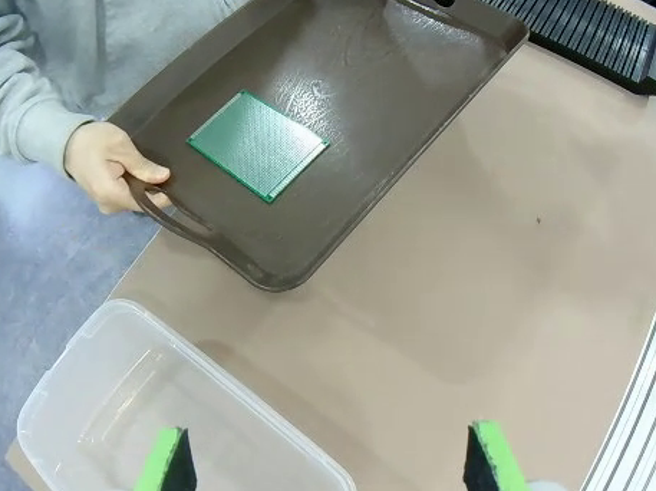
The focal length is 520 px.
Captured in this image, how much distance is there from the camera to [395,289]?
1.923 ft

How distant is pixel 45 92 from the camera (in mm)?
510

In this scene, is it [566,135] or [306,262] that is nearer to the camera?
[306,262]

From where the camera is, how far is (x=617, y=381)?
1.690 feet

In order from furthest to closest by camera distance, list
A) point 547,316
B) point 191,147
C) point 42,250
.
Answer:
1. point 42,250
2. point 547,316
3. point 191,147

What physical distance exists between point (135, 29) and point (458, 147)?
446mm

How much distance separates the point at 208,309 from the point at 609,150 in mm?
572

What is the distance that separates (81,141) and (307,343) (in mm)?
326

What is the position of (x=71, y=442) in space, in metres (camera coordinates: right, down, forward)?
(-0.299, 0.225, 0.520)

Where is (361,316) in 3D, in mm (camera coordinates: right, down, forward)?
(37, 79, 576)

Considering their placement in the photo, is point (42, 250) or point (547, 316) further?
point (42, 250)

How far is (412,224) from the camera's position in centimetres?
61.8

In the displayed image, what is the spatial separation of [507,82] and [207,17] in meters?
0.430

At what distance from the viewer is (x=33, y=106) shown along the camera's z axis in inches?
19.48

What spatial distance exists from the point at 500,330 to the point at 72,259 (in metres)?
1.520

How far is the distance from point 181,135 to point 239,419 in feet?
1.016

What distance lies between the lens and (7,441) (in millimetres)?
1376

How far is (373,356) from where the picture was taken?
21.87 inches

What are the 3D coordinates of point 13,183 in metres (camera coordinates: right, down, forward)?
(-1.261, -0.268, 1.814)

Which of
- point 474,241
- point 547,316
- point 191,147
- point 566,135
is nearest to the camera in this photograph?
point 191,147

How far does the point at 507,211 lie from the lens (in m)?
0.614

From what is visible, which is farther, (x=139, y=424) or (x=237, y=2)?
(x=237, y=2)

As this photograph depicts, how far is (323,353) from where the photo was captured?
561mm
